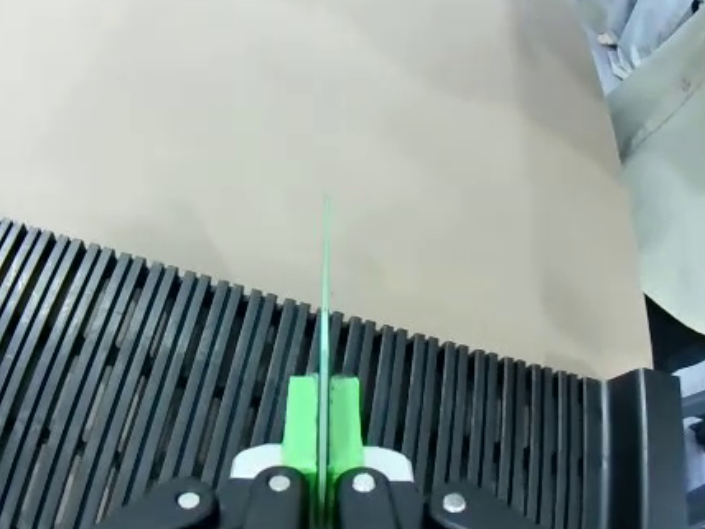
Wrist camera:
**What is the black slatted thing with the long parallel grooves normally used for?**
Holding thin, flat items upright in slots

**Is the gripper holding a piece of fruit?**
No, there is no fruit in the gripper.

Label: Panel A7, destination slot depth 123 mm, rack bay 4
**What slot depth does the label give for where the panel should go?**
123 mm

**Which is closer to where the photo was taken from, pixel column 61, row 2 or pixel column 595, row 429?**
pixel column 595, row 429

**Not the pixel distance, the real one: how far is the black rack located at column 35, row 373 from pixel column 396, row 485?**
approximately 7.3 inches

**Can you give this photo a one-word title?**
Slots

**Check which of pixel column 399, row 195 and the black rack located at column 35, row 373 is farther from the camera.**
pixel column 399, row 195

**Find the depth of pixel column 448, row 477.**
approximately 9.8 inches

